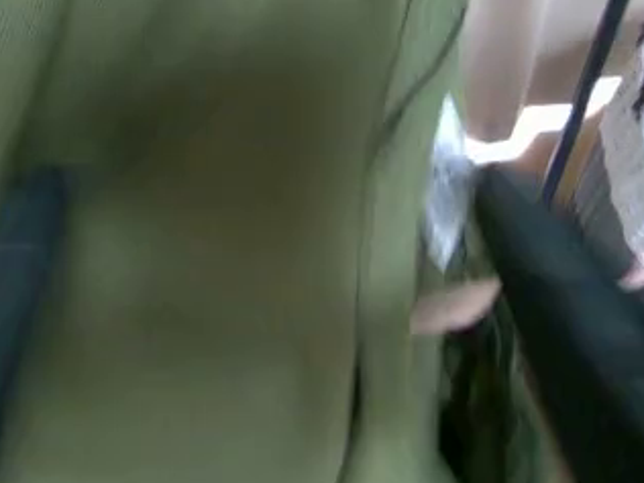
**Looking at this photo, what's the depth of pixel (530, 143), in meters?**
I'd say 1.462 m.

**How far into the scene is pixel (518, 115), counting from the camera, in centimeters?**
Pixel (518, 115) sits about 137.4 cm away.

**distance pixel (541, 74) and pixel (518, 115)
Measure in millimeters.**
Close to 100 mm.

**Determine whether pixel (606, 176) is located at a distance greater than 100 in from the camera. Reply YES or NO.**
NO

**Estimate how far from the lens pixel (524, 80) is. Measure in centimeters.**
Estimated at 129.7 cm.

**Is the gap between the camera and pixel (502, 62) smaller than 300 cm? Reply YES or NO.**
YES

